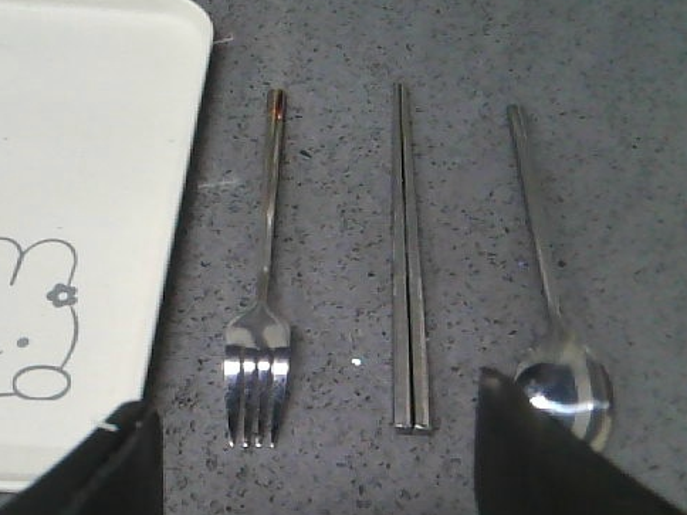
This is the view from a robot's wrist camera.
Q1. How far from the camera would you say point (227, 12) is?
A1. Point (227, 12) sits about 0.385 m away.

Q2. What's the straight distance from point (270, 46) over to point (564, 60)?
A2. Looks like 0.158 m.

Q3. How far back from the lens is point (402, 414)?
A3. It's 0.255 m away.

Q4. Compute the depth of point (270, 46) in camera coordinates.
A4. The depth is 0.372 m.

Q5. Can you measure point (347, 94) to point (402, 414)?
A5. Roughly 0.173 m in a straight line.

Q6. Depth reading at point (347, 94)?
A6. Roughly 0.355 m.

